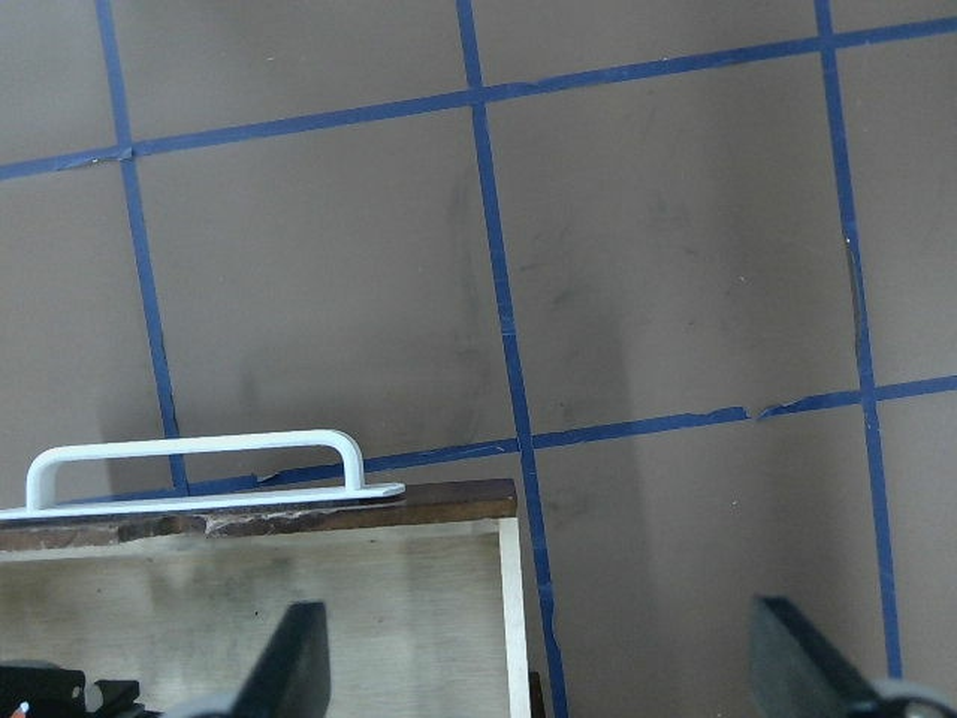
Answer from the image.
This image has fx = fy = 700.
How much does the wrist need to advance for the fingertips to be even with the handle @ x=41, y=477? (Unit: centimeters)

roughly 18.1 cm

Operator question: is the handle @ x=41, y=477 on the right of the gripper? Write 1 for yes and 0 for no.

0

